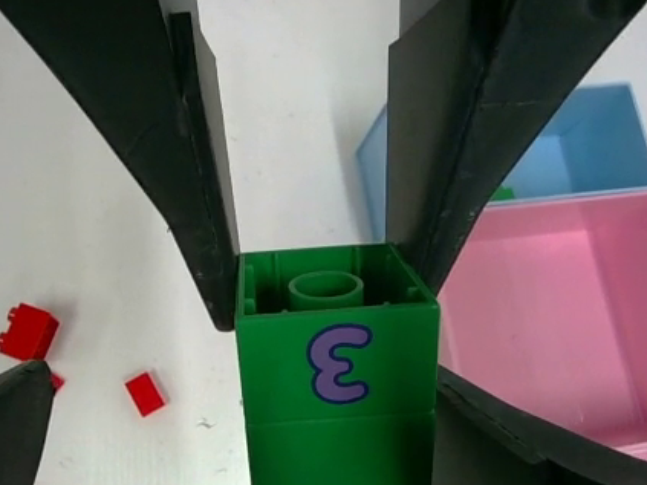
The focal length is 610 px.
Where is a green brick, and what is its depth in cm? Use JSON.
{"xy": [341, 433], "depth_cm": 10.5}
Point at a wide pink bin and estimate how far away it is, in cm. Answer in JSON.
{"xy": [572, 317], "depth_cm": 42.1}
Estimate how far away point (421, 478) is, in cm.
11.0
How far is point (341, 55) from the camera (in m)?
0.448
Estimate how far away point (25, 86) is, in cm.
41.3
